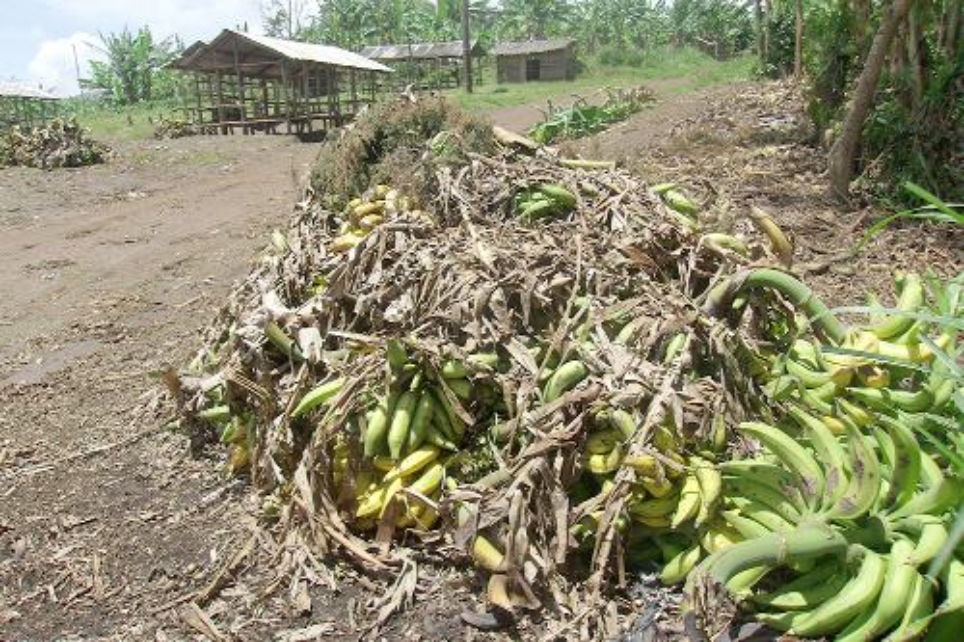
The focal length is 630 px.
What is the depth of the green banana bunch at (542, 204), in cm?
380.7
